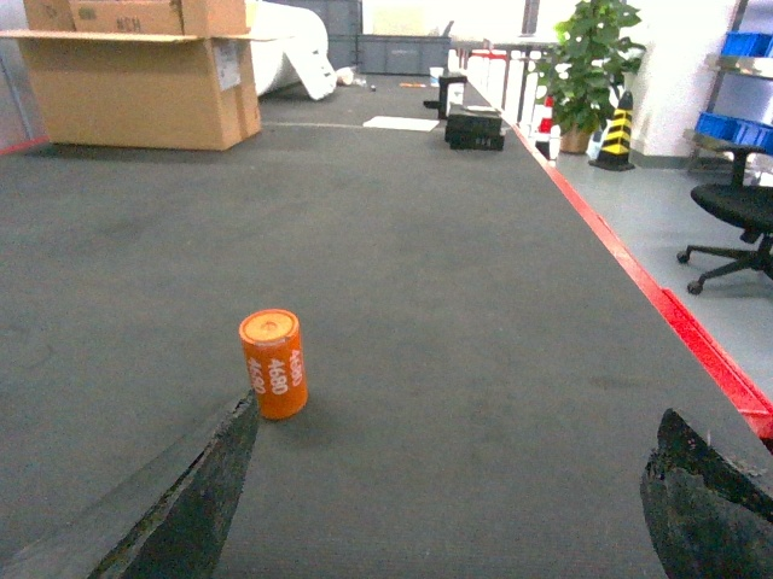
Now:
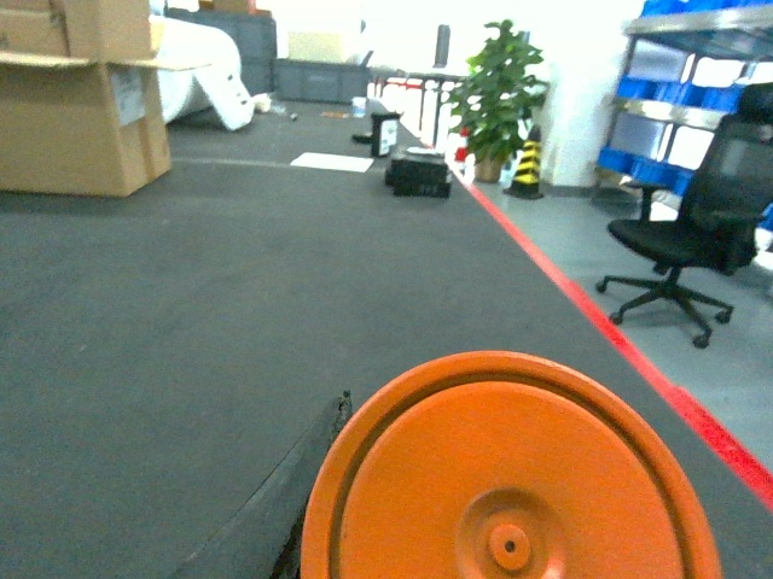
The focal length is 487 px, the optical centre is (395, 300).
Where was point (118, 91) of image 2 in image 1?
[219, 61]
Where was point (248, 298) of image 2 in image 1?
[310, 218]
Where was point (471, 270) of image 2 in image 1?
[504, 204]
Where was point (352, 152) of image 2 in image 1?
[420, 115]
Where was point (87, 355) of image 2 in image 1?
[191, 247]
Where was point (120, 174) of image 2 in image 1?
[219, 130]
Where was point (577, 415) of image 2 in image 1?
moved
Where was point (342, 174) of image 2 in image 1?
[407, 133]
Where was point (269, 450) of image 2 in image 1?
[311, 303]
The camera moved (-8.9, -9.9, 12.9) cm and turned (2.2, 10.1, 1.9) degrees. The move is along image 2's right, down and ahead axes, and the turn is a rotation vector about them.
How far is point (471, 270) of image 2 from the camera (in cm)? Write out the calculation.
In image 1: (504, 204)
Lens distortion: small
Corrected for the turn = (504, 204) rotated by (-2.2, -10.1, -1.9) degrees = (413, 223)
Parallax in x = 413 - 471 = -58 px
Pixels from centre = 413 - 395 = 18 px
Depth = (focal length · move right - pixels from centre · move ahead) / parallax = (487 · (-8.9) - 18 · 12.9) / (-58) = (-4334.3 - 232.2) / (-58) = -4566.5 / (-58) = 78.7 cm
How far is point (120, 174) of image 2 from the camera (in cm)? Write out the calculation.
In image 1: (219, 130)
Lens distortion: small
Corrected for the turn = (219, 130) rotated by (-2.2, -10.1, -1.9) degrees = (111, 145)
Parallax in y = 145 - 174 = -29 px
Pixels from centre = 145 - 300 = -155 px
Depth = (focal length · move down - pixels from centre · move ahead) / parallax = (487 · (-9.9) - (-155) · 12.9) / (-29) = (-4821.3 - (-1999.5)) / (-29) = -2821.8 / (-29) = 97.3 cm
